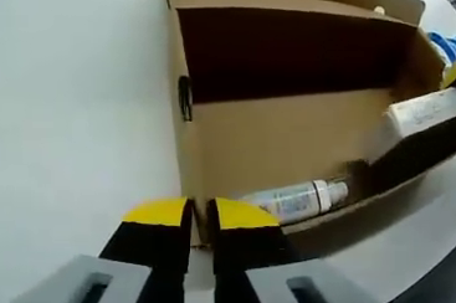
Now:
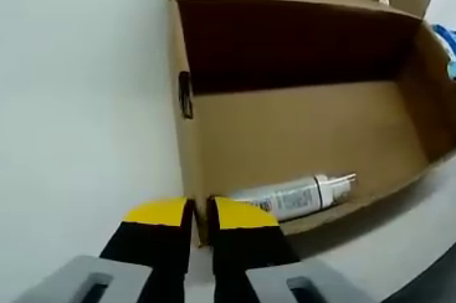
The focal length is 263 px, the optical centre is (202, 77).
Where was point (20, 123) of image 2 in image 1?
[20, 128]
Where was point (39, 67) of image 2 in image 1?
[39, 74]
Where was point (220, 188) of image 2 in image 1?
[220, 192]
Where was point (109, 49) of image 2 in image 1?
[110, 57]
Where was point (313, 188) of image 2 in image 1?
[312, 193]
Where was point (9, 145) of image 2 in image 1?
[8, 150]
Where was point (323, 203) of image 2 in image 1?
[322, 207]
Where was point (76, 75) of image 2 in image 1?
[76, 82]
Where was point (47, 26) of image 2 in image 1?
[48, 35]
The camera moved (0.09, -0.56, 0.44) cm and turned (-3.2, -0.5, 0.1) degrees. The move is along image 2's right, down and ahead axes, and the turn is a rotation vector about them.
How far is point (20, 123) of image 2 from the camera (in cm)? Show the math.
Match in image 1: (20, 128)
Lens distortion: too large to triangulate
Depth by eye ≈ 20.1 cm
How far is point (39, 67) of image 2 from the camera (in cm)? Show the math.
Match in image 1: (39, 74)
Lens distortion: too large to triangulate
Depth by eye ≈ 23.9 cm
